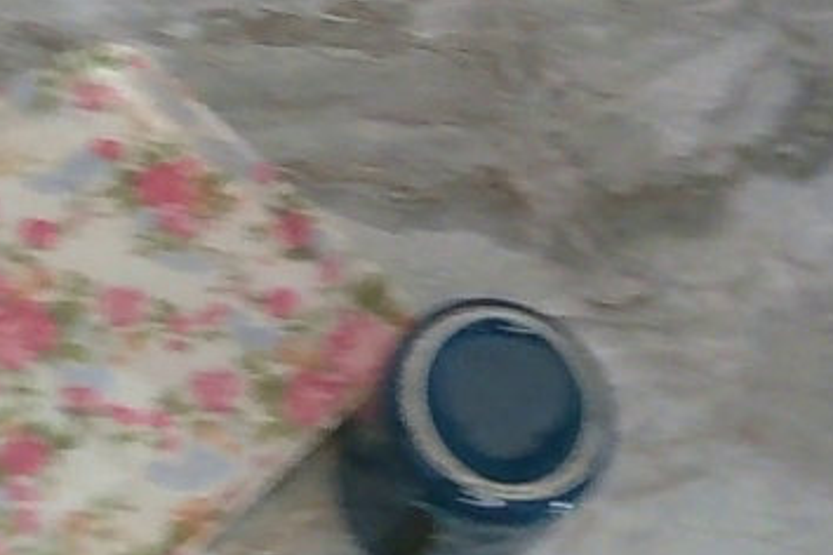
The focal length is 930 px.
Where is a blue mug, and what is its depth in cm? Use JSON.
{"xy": [481, 438], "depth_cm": 30.0}
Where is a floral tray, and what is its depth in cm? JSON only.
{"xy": [78, 328], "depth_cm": 37.3}
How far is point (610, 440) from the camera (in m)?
0.310
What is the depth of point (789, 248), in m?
0.492
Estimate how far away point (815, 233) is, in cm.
50.2
